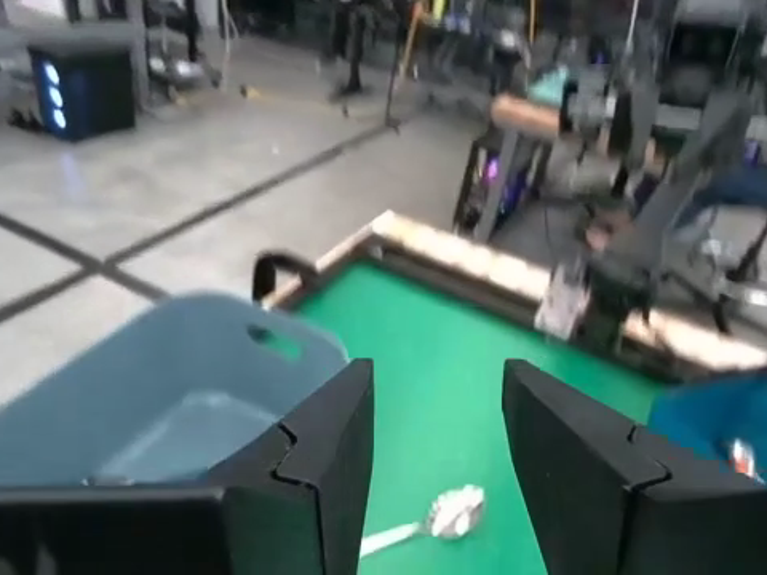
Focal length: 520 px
1. how much further does the gripper need to advance to be level with the spoon at (456,510)
I need it in centimeters. Roughly is fine.
25
2. how far up or down should you move the gripper, in its own frame, to line up on the spoon at (456,510)? I need it in centimeters. Roughly is fine.
27 down
3. Which way is the spoon at (456,510) from the fingertips, left or right, and how far? I need it in centimeters. Roughly is fine.
4 to the right
